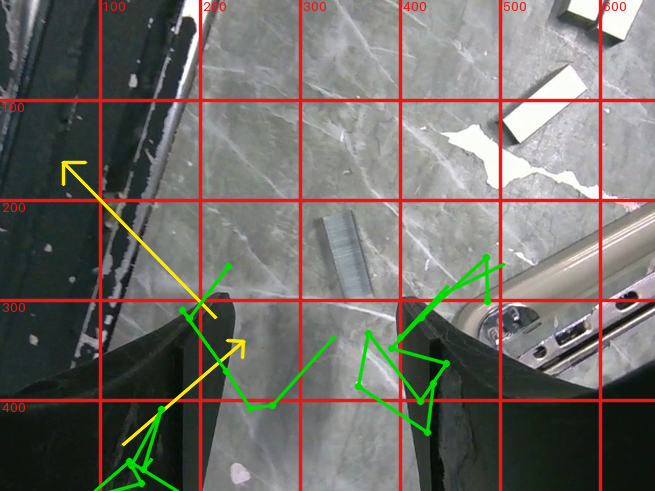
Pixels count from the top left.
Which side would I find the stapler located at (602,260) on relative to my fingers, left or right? right
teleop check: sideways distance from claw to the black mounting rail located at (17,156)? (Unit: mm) left 123
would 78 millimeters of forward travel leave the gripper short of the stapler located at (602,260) no
